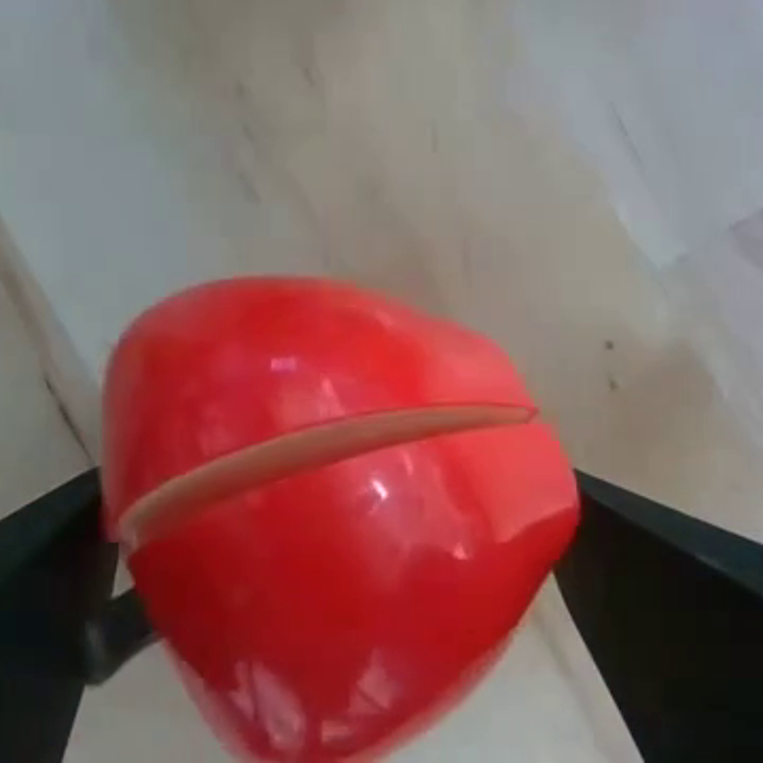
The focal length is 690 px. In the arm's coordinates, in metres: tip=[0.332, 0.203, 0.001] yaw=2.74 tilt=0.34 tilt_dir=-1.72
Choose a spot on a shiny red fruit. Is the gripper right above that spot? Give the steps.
Shiny red fruit: pixel (331, 539)
Where the gripper would land: (351, 497)
Error right in the picture: about -0.002 m
Error up in the picture: about 0.005 m, after correcting for the viewing angle (in raw pixels, the point is below the landing spot)
Picture right, in the arm's axes = (cos(yaw), sin(yaw)) = (cos(2.74), sin(2.74)) = (-0.920, 0.391)
Picture up, in the arm's axes = (-sin(yaw), cos(yaw)) = (-0.391, -0.920)
Move = error right * picture right + error up * picture up = -0.002 * (-0.920, 0.391) + 0.005 * (-0.391, -0.920) = (0.000, -0.005) m
Goal = tip + move = (0.332, 0.203) + (0.000, -0.005) = (0.332, 0.198) m
Distance to move = sqrt(0.000^2 + (-0.005)^2) = 0.005 m
Lined up (within 0.02 m)? 0.005 < 0.02, so yes
